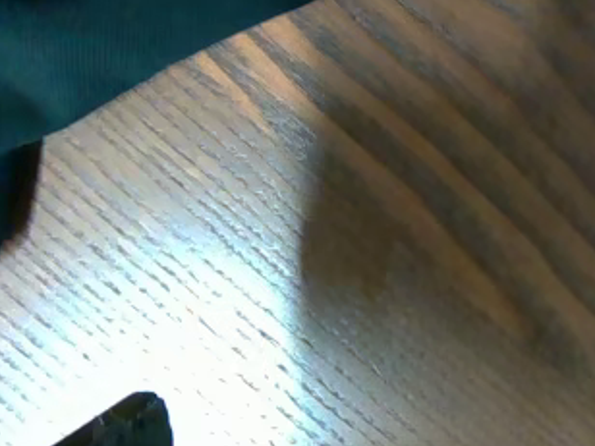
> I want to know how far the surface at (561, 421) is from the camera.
Close to 145 mm.
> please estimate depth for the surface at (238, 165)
Around 148 mm.
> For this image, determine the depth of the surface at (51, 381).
I'd estimate 159 mm.
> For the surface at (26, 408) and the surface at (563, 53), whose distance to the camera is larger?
Looks like the surface at (26, 408).
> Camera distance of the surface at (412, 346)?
I'd say 147 mm.
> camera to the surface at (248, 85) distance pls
Around 146 mm.
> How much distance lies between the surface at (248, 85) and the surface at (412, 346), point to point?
Looks like 72 mm.
